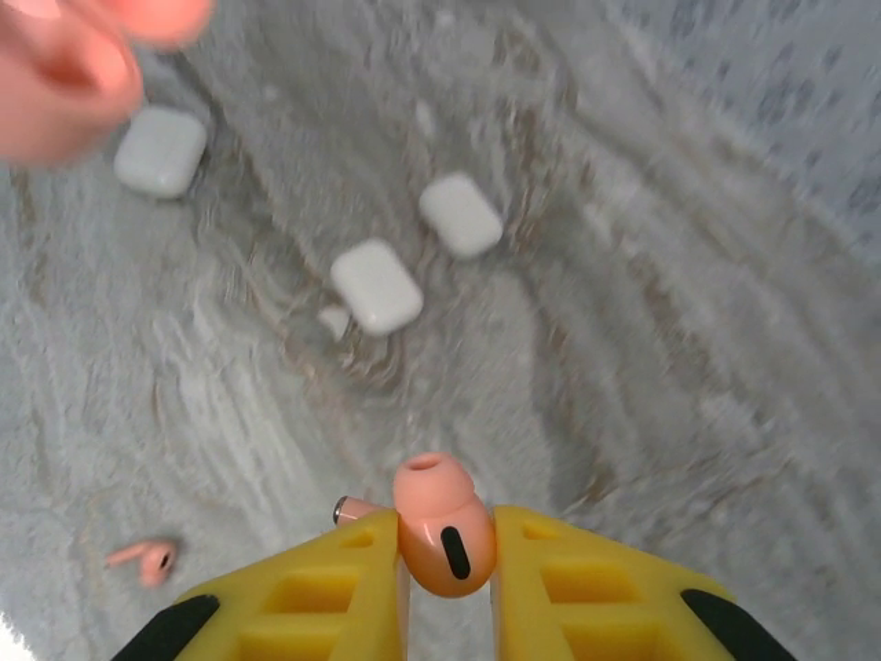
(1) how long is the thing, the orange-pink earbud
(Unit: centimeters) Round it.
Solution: 2cm
